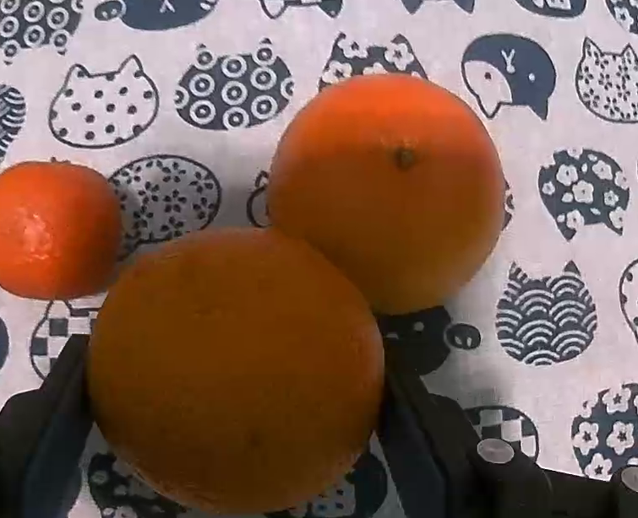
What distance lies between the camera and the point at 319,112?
0.131 metres

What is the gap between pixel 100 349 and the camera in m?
0.092

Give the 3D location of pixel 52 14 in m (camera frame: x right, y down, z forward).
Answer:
(-0.102, -0.095, 0.168)

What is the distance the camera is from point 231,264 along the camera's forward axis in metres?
0.095

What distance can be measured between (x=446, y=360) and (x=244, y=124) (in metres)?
0.103

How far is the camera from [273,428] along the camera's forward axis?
0.285 feet

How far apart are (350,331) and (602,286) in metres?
0.120

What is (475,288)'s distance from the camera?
0.548 feet

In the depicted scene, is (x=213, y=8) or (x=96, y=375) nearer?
(x=96, y=375)

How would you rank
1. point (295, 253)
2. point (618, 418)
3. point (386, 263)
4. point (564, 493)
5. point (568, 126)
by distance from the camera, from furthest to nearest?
point (568, 126)
point (618, 418)
point (386, 263)
point (295, 253)
point (564, 493)

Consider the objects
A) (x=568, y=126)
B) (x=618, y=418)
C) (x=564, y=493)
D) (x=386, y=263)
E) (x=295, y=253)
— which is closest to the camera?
(x=564, y=493)

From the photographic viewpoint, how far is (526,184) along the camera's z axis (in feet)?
0.574

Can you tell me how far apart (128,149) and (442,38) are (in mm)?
122

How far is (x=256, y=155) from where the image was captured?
172mm

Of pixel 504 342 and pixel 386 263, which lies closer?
pixel 386 263

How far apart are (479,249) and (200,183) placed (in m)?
0.092

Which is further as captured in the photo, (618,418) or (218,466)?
(618,418)

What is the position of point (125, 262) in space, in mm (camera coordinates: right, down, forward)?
(-62, 2, 160)

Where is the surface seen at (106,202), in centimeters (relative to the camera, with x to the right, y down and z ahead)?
(-5.9, -1.6, 13.6)

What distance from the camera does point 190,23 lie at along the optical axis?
6.86 inches

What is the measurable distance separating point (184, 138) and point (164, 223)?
3.1cm

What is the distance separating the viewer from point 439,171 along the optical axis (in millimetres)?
119

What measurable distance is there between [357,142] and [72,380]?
0.082 m
